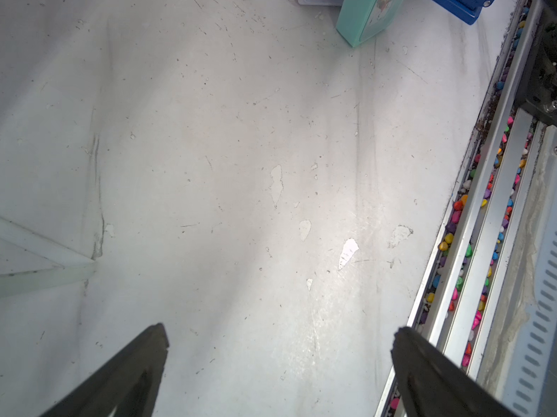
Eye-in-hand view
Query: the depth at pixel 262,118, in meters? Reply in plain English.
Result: 0.23 m from the camera.
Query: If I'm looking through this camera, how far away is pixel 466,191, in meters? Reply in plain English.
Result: I'd say 0.27 m.
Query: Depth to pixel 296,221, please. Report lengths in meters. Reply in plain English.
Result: I'd estimate 0.22 m.
